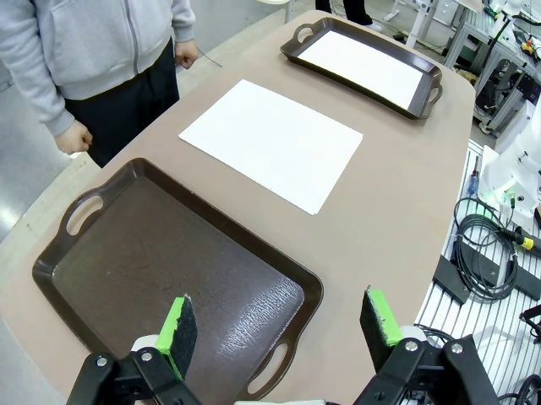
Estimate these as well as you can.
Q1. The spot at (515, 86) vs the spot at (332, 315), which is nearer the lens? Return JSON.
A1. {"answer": "spot at (332, 315)"}

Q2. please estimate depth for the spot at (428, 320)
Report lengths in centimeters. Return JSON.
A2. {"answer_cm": 55.1}

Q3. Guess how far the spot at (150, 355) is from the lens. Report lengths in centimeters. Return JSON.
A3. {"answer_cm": 9.0}

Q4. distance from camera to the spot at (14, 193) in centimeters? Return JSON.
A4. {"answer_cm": 145.0}

